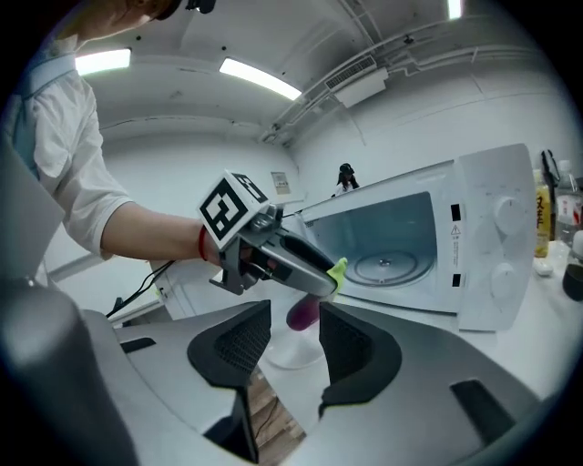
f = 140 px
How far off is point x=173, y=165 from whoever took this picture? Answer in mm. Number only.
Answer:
1626
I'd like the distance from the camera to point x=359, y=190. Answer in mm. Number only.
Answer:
223
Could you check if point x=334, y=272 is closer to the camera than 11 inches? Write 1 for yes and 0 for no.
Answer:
1
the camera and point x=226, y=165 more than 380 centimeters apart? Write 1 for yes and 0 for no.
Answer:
0
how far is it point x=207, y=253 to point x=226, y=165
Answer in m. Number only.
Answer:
2.643
